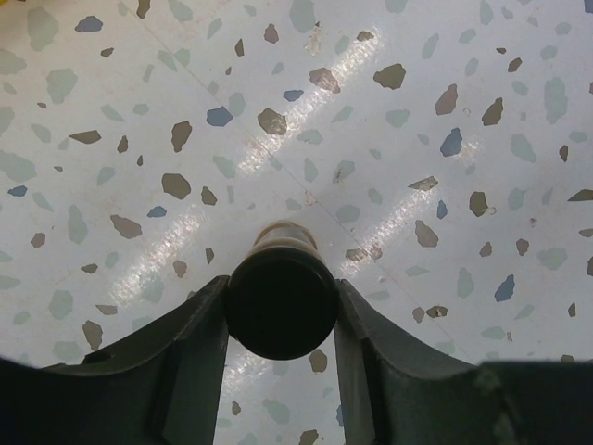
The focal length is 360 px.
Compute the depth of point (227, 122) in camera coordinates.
219 mm

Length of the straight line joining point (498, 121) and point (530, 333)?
142 mm

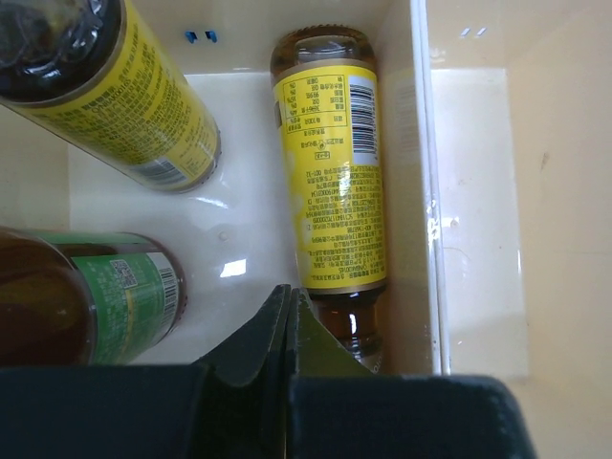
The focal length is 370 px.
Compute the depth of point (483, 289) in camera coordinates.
188 mm

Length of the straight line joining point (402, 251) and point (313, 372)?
75 mm

